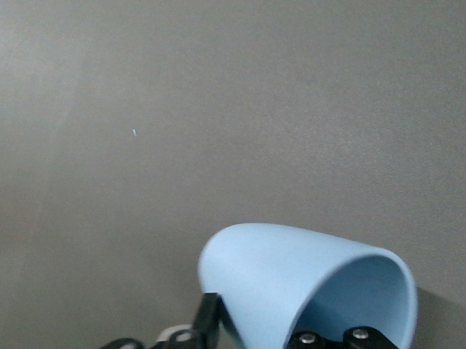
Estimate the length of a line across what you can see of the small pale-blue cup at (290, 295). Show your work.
Real span ≈ 9.5 cm
Endpoints: (226, 310), (408, 268)
Apparent span = √((408 - 226)² + (310 - 268)²) = 187 px
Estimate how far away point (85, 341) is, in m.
0.33
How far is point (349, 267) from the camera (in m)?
0.17
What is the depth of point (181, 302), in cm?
26.7
